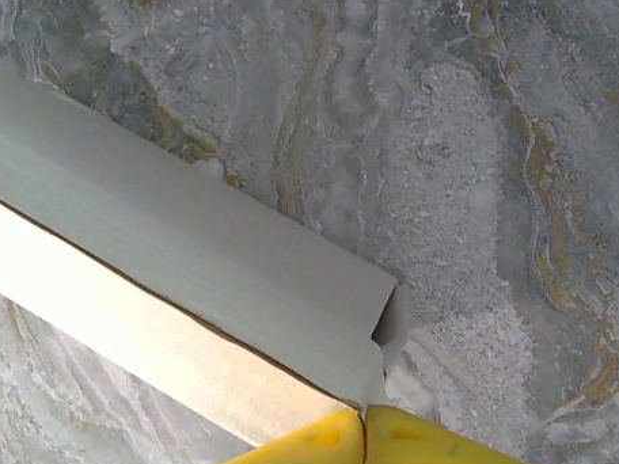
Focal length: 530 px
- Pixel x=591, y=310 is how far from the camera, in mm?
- Around 221 mm.
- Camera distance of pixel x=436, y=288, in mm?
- Around 232 mm.
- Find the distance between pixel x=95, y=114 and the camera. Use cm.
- Around 26.4 cm.
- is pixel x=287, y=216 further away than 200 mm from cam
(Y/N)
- Y.
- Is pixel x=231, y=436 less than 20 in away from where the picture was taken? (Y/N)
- Y.
